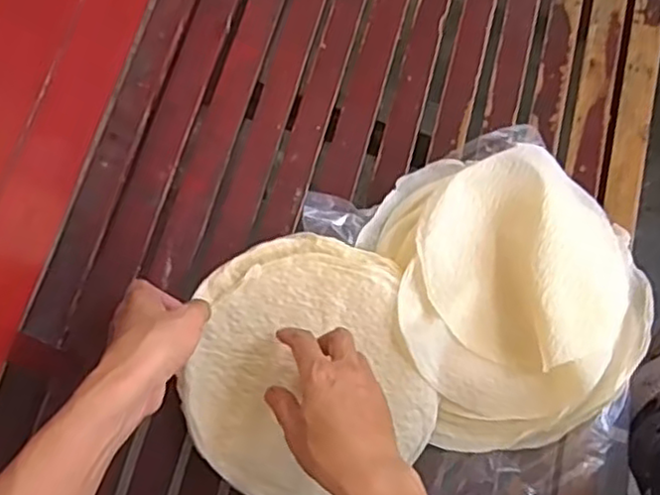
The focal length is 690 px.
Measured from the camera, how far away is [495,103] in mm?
633

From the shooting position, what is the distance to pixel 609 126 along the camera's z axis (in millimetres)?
604

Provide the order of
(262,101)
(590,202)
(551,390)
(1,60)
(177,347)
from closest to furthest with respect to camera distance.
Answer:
(1,60)
(177,347)
(551,390)
(590,202)
(262,101)

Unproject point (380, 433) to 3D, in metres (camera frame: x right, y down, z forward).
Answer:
(0.032, 0.119, 0.436)

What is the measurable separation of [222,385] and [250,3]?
13.95 inches

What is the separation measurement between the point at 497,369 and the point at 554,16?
35.1cm

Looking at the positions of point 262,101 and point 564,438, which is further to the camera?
point 262,101

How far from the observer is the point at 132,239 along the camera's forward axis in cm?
59.8

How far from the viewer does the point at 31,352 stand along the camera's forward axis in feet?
1.867

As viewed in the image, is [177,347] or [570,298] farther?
[570,298]

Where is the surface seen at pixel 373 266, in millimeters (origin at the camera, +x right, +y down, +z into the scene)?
(36, 16, 568)

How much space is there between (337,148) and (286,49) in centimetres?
10.9

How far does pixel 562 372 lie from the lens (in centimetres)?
51.1

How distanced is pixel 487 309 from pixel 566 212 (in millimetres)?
102

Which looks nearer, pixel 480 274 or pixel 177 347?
pixel 177 347

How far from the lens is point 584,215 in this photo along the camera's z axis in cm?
55.8

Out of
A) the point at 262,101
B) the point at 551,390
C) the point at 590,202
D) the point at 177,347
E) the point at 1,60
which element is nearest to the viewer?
the point at 1,60

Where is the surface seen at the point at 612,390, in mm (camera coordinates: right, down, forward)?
(221, 112, 523)

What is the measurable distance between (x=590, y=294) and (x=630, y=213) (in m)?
0.098

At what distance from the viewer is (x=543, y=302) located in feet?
1.697

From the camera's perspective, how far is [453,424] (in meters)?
0.538

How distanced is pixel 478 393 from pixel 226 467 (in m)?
0.203

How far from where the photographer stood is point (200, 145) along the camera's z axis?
625mm
